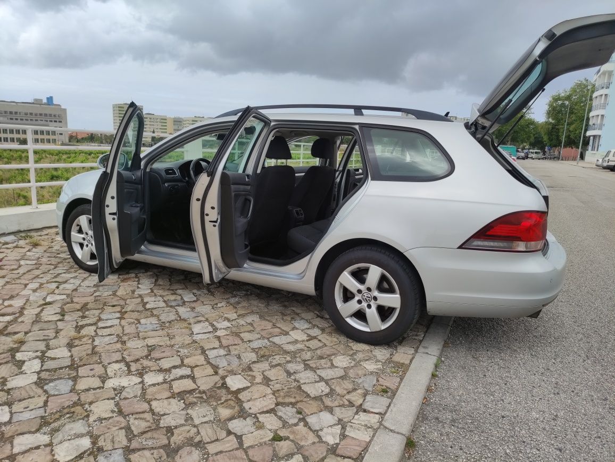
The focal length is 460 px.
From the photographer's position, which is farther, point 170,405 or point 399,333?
point 399,333

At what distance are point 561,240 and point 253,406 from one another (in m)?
6.65

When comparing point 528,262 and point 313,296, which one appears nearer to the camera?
point 528,262

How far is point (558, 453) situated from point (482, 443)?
37 centimetres

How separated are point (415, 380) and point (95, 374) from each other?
2.03 m

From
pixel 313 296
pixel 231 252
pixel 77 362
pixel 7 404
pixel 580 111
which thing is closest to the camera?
pixel 7 404

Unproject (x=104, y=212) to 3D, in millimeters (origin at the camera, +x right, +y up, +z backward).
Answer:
(-1750, 162, -3965)

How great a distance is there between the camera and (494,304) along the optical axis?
3113mm

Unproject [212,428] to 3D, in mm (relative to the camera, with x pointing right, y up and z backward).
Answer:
(-499, -1039, -2424)

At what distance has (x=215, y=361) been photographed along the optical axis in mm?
3131

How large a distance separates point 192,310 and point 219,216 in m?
0.91

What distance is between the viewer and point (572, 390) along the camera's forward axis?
2.99 meters

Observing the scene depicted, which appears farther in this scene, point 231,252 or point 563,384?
point 231,252

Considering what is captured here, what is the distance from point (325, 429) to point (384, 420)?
1.11 ft

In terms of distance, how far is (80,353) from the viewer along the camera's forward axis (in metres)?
3.15

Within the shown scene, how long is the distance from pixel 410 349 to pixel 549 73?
217 cm

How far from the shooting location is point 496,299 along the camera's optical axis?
10.2 feet

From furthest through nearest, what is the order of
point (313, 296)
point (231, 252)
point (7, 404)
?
1. point (313, 296)
2. point (231, 252)
3. point (7, 404)

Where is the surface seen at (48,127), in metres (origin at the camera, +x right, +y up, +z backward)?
(-3.65, 1.45, -6.48)

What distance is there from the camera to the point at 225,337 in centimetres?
349

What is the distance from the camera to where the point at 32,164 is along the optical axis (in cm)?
655

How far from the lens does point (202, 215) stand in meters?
3.64

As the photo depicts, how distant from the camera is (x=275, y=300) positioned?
170 inches
